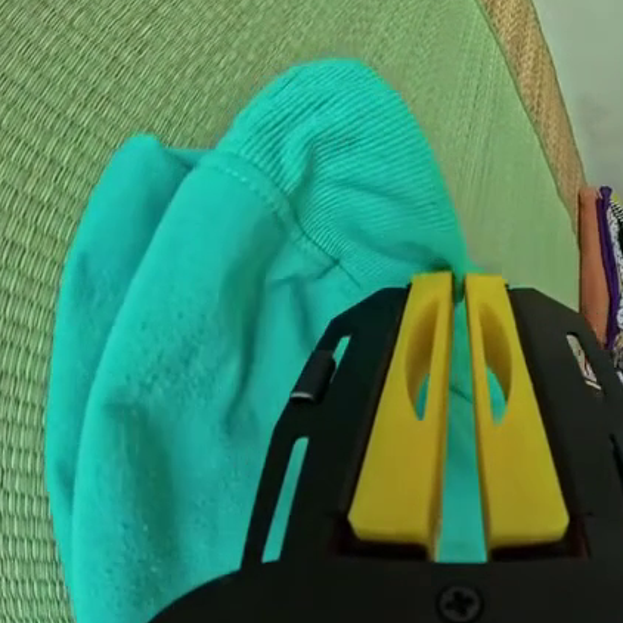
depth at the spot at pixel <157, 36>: 0.207 meters
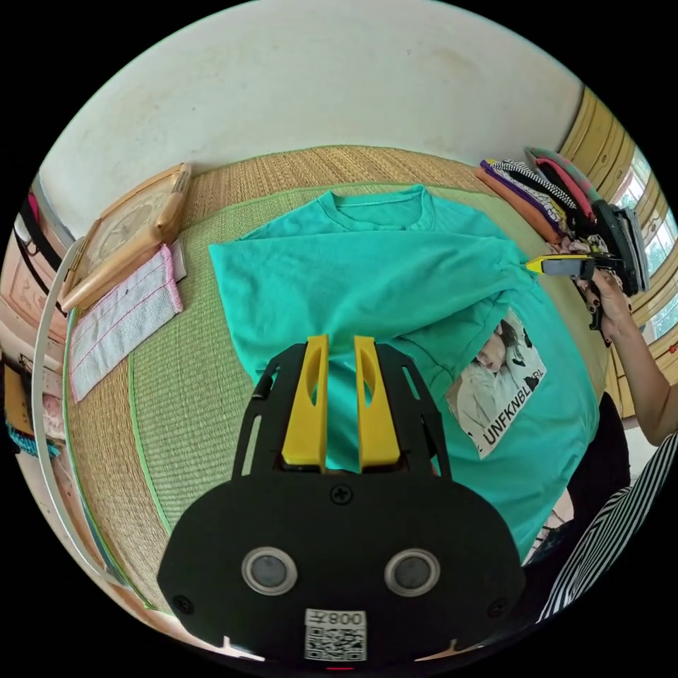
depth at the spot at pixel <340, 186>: 0.467 meters
